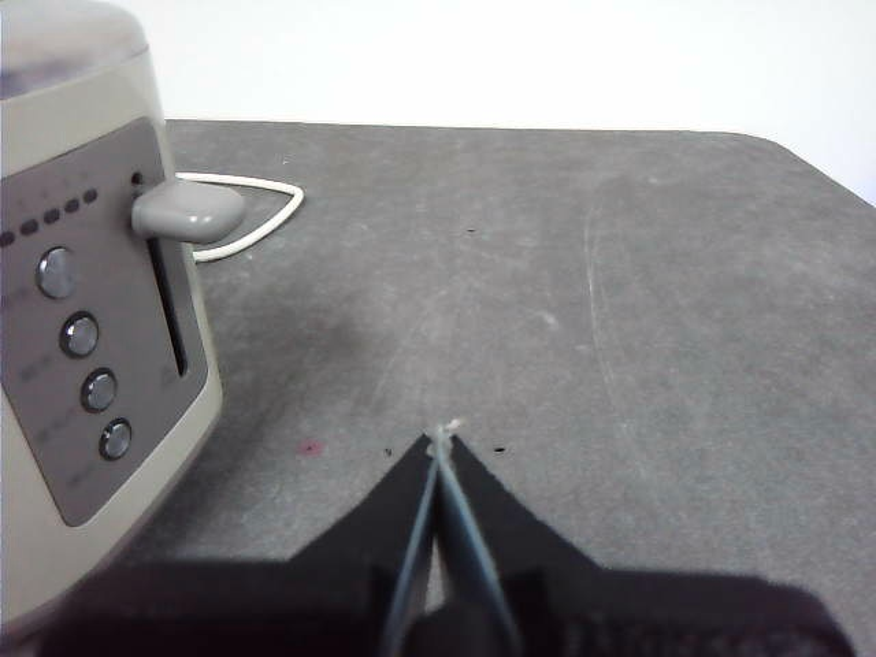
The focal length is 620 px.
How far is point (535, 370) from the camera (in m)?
0.343
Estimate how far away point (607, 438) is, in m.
0.300
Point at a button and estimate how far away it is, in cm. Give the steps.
Location: (80, 334)
Edges: (79, 312), (79, 356)
Size in the image = 356 − 312 = 44 px
Physical size ≈ 1.3 cm
Depth = focal length × physical size ÷ size in the image = 620 × 1.3 ÷ 44 = 18.3 cm
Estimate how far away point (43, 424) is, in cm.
17.3
